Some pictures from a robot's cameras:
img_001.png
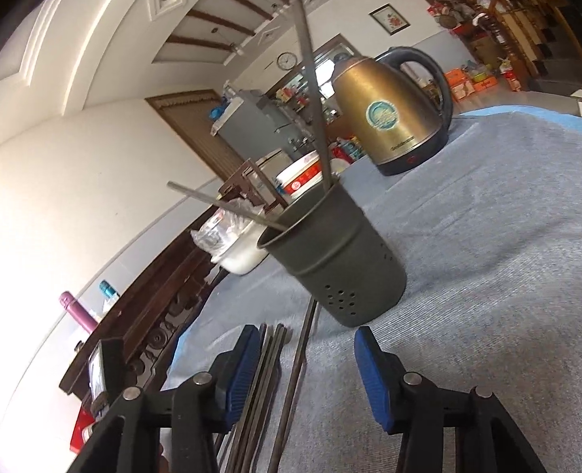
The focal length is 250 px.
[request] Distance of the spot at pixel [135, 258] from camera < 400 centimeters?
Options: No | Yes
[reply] Yes
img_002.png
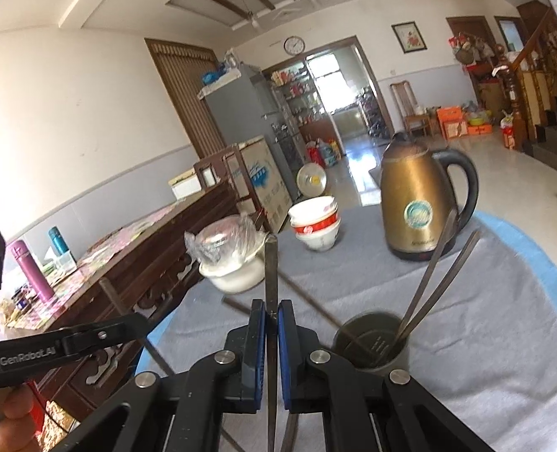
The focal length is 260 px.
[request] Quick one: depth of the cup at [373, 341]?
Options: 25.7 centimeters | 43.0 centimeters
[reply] 25.7 centimeters
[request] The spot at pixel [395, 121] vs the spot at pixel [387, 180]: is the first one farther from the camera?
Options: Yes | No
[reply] Yes
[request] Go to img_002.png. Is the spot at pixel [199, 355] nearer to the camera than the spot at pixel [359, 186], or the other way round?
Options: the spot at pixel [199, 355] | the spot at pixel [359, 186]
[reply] the spot at pixel [199, 355]
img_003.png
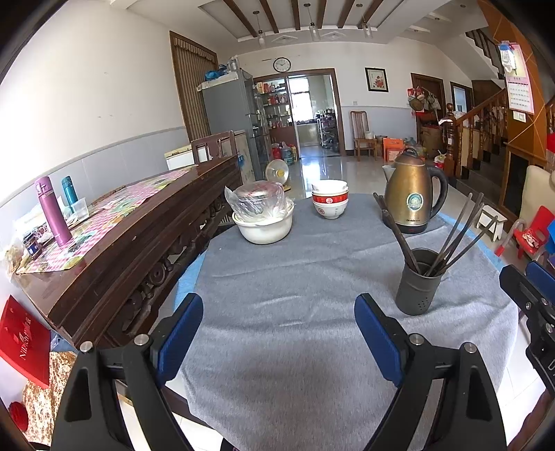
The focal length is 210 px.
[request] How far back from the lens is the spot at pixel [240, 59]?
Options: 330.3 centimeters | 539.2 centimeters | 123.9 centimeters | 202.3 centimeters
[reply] 330.3 centimeters
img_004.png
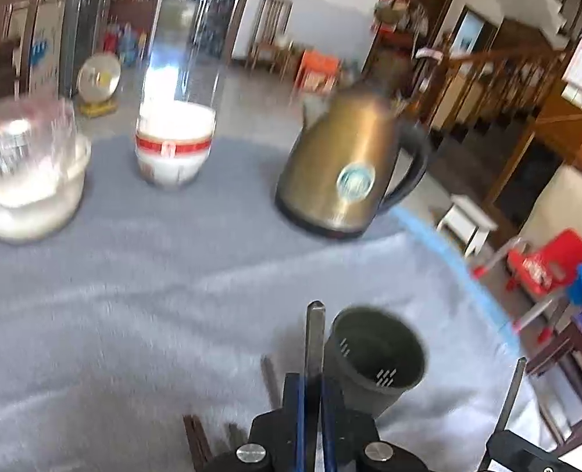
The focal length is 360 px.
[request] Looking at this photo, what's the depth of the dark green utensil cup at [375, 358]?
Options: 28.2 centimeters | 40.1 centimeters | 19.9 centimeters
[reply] 28.2 centimeters
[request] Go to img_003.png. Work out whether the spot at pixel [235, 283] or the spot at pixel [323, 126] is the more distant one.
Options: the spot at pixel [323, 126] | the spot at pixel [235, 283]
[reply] the spot at pixel [323, 126]
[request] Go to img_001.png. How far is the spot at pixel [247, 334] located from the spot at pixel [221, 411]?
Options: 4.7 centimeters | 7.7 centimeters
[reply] 4.7 centimeters
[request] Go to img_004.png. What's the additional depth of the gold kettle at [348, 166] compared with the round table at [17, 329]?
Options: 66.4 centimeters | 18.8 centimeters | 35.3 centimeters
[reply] 18.8 centimeters
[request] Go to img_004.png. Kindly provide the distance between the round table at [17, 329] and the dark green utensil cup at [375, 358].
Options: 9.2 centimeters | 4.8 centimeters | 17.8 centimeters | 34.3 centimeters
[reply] 34.3 centimeters
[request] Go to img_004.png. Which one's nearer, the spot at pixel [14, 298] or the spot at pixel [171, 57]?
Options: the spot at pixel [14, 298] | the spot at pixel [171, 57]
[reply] the spot at pixel [14, 298]
